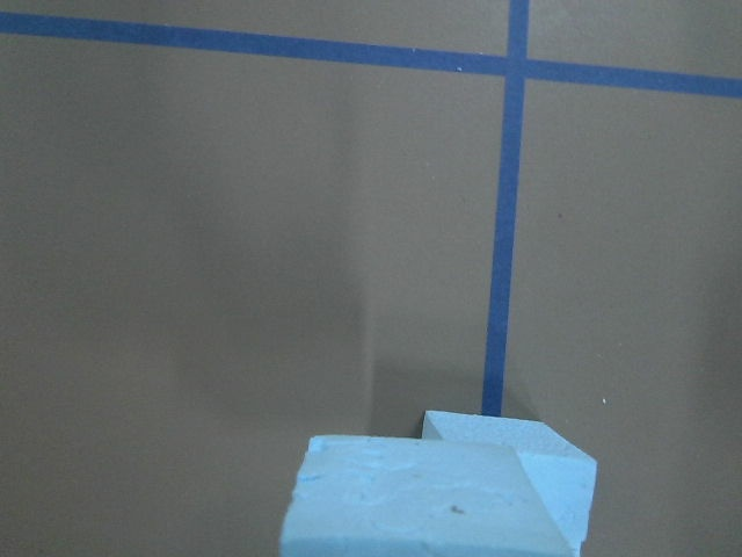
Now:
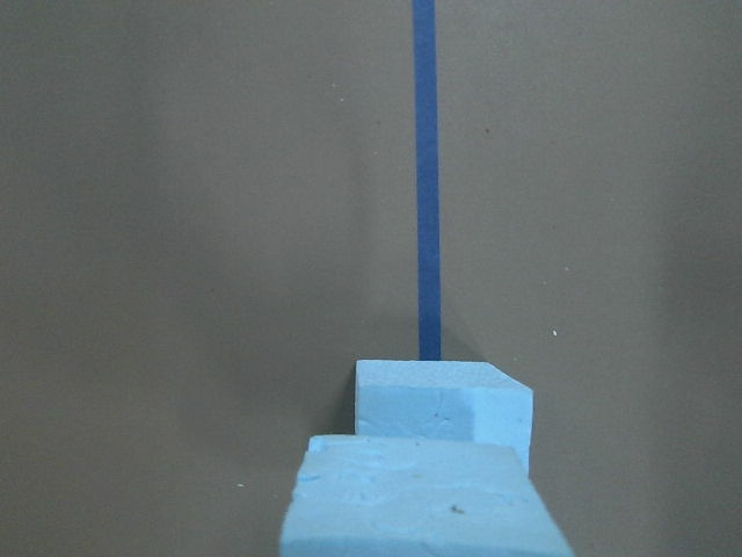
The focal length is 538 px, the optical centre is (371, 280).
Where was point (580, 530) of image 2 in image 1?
out of view
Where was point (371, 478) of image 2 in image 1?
moved
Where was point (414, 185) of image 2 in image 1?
[490, 258]
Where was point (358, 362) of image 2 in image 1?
[427, 412]
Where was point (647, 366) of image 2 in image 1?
[682, 438]
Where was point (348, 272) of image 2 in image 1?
[425, 330]
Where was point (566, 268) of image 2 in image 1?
[618, 344]
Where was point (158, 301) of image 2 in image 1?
[255, 340]
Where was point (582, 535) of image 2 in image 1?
out of view
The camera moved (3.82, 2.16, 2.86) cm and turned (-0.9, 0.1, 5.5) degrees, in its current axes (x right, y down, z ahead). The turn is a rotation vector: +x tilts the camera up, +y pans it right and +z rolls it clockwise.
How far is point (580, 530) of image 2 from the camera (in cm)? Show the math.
Same point in image 1: out of view, so can't triangulate
Depth ~ 24.2 cm
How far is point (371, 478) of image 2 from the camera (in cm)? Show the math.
Same point in image 1: it moved, so can't triangulate
Depth ~ 12.3 cm
